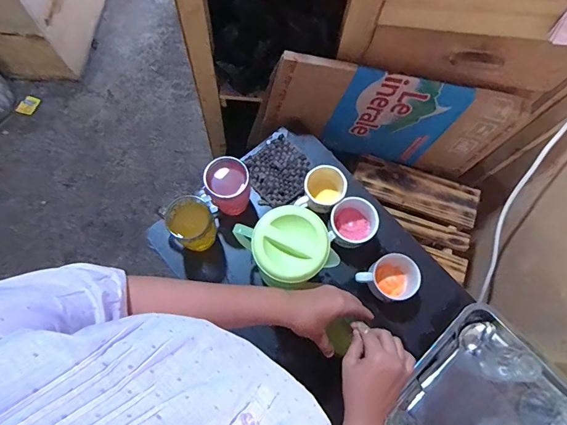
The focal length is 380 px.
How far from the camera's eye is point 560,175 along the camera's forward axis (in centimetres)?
81.2

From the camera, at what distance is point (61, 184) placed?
5.113 ft

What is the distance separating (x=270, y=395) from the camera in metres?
0.34

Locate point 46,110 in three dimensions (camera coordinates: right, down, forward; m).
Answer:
(-1.028, -0.443, 1.656)

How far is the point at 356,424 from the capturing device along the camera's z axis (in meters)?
0.46

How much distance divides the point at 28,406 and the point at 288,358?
0.52 metres

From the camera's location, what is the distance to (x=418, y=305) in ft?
2.40

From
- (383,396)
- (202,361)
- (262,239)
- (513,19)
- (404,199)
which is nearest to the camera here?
(202,361)

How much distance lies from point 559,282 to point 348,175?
1.638 ft

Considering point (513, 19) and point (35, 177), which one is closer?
point (513, 19)

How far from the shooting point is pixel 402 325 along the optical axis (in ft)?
2.34

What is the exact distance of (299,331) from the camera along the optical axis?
522 mm

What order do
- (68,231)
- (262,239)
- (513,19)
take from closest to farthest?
(262,239) → (513,19) → (68,231)

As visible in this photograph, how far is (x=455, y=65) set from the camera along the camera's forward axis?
0.72 metres

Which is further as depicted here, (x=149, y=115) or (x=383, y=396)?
(x=149, y=115)

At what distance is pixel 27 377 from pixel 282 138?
651mm

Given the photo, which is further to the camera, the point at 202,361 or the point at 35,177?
the point at 35,177

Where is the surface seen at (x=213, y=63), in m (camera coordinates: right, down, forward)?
(-0.144, -0.308, 0.786)

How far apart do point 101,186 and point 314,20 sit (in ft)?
3.97

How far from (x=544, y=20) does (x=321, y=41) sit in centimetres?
36.6

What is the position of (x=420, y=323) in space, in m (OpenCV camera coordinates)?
(0.257, 0.209, 0.718)

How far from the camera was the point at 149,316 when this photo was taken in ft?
1.04

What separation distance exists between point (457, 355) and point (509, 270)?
361mm
